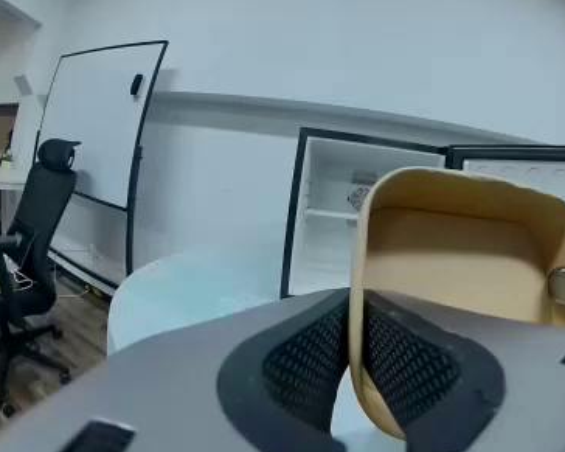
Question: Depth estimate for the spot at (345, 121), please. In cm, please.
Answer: Approximately 105.0cm.

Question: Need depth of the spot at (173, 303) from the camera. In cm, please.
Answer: Estimated at 65.6cm.

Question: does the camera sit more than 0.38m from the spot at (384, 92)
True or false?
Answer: True

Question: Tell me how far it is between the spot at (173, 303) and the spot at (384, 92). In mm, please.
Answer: Just about 1134mm.

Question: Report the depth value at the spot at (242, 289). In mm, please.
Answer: Looks like 768mm.

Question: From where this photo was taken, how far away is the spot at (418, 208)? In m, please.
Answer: About 0.131m from the camera.

